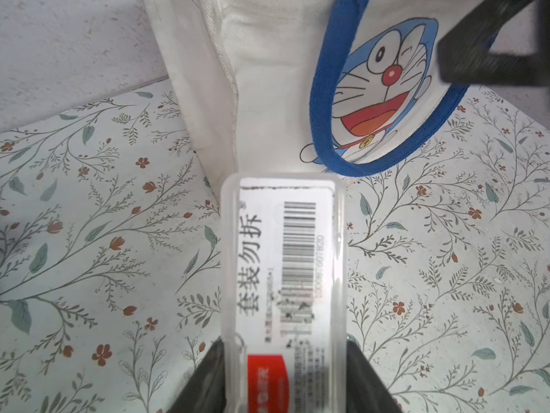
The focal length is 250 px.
the depth at the surface at (452, 106)? (Unit: inches)
The surface at (452, 106) sits 9.4 in from the camera.

how far away is the surface at (235, 23) from the camera in this shot
(Unit: inches)
The range from the camera to the surface at (235, 23) is 5.0 in.

At what distance from the camera does the surface at (433, 118) appear? (Unit: inches)
The camera sees the surface at (433, 118) at a depth of 9.9 in.

The surface at (86, 115) — depth? (Unit: inches)
By my estimate, the surface at (86, 115) is 14.9 in from the camera.

Depth to the surface at (162, 328), please. (Unit: inches)
The depth at the surface at (162, 328) is 10.0 in.

